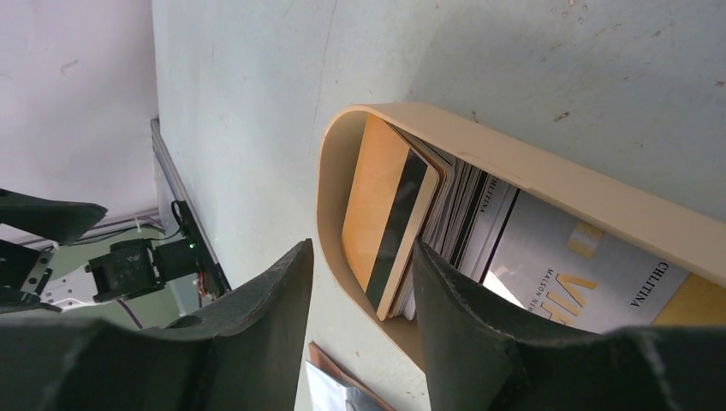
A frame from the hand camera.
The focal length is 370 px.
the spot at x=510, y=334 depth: 6.2 cm
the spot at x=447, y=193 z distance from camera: 13.8 cm
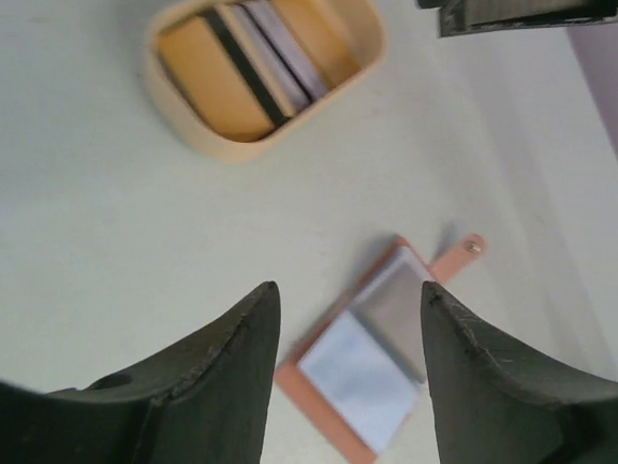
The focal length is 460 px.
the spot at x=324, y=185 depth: 37.0 cm
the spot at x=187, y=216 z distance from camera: 31.9 cm
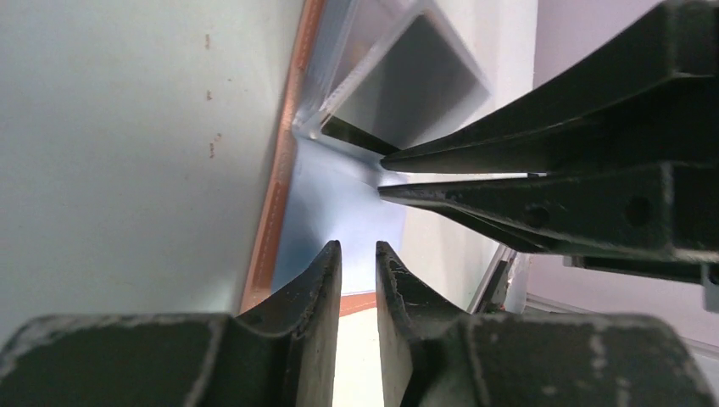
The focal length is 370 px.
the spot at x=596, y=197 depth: 9.9 cm
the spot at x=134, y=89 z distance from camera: 9.2 cm
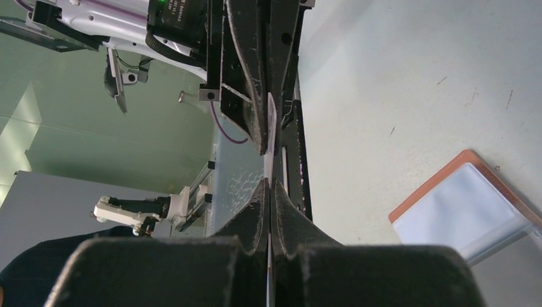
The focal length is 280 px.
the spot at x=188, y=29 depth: 25.5 cm
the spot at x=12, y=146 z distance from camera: 176.1 cm
